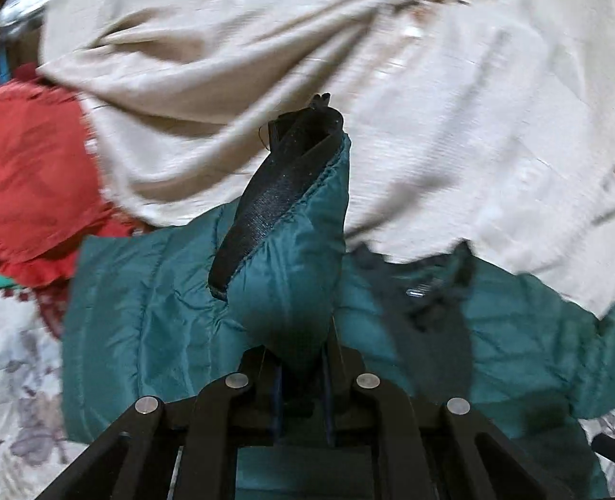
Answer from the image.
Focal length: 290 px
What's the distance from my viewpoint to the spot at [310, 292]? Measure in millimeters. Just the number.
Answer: 90
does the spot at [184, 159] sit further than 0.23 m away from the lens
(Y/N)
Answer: Y
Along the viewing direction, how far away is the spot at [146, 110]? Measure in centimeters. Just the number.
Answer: 34.0
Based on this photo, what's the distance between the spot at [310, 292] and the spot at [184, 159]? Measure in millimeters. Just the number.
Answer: 328
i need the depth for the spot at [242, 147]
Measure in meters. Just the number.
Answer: 0.364
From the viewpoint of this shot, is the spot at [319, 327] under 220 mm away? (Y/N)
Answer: Y
